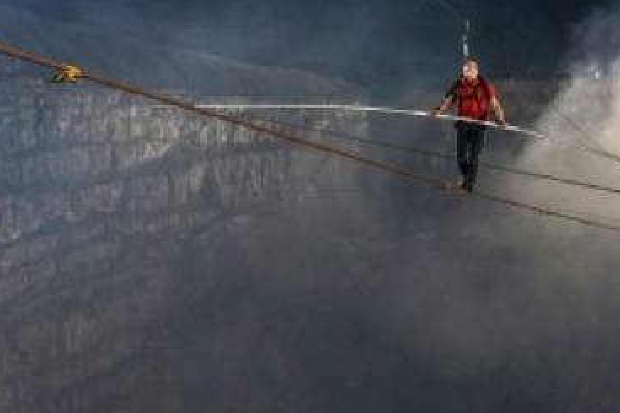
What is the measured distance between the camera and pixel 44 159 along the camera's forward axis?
62545 mm

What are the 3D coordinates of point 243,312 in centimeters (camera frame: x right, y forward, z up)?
(-622, 6840, -978)

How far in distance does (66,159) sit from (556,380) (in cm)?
4520

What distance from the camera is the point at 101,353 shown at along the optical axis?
6003 cm

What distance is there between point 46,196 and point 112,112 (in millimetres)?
10211

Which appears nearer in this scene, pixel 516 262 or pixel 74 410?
pixel 74 410

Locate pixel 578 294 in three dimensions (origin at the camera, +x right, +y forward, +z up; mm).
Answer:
(24509, 66980, -7904)

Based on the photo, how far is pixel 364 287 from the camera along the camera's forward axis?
7286 centimetres

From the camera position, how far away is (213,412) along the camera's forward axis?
59754mm

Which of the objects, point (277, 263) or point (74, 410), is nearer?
point (74, 410)

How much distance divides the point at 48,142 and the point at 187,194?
48.2 feet

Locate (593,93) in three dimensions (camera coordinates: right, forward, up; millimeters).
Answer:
(26747, 68050, 10706)

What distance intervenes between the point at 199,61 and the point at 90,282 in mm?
27860

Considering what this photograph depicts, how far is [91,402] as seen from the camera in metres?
57.6

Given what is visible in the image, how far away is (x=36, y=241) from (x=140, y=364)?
13.3 metres

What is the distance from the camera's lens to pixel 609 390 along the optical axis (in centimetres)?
5635

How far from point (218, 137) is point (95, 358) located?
2557 cm

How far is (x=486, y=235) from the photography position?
3012 inches

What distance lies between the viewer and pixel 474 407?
60.0 m

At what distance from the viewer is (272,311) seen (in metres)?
70.4

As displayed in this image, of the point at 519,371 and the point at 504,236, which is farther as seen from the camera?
the point at 504,236
